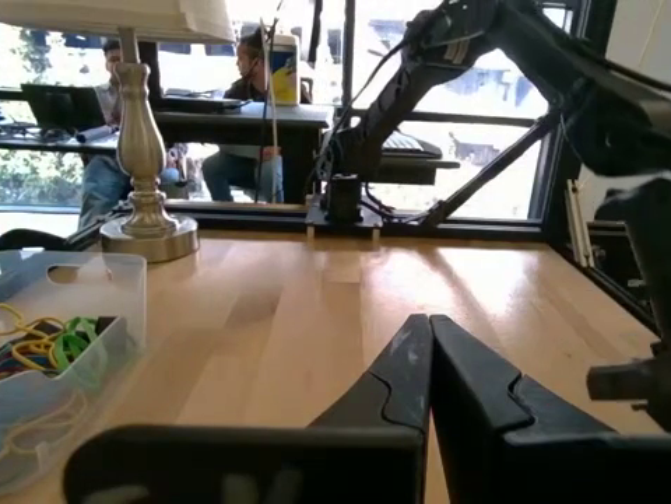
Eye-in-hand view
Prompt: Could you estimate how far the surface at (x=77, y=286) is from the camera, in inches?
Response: 17.3 in

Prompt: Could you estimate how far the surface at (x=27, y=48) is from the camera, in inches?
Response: 113.8 in

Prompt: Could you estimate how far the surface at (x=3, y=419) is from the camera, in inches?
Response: 10.7 in

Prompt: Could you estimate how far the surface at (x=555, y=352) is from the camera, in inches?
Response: 17.1 in

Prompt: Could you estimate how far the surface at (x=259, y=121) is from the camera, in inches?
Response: 40.5 in

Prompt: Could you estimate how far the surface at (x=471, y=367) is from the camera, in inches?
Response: 3.0 in

